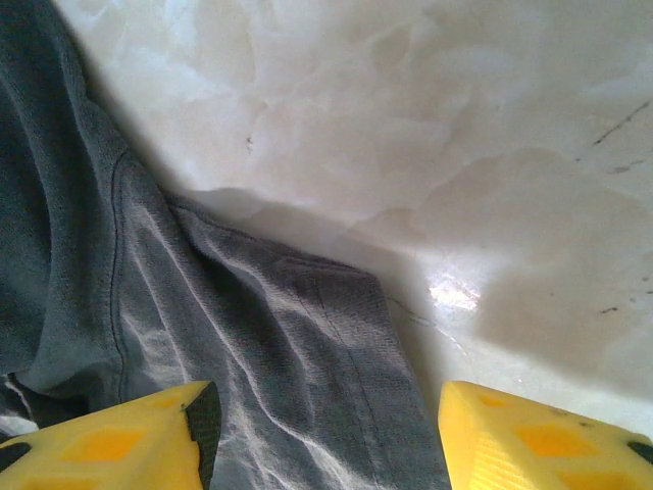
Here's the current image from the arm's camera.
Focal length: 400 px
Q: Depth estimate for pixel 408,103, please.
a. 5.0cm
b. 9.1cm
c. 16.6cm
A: b.
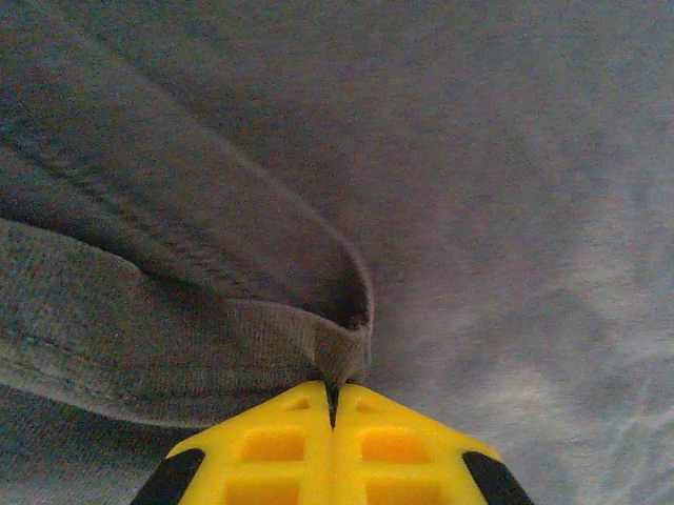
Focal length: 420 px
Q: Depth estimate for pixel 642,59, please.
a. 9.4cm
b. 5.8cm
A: a.
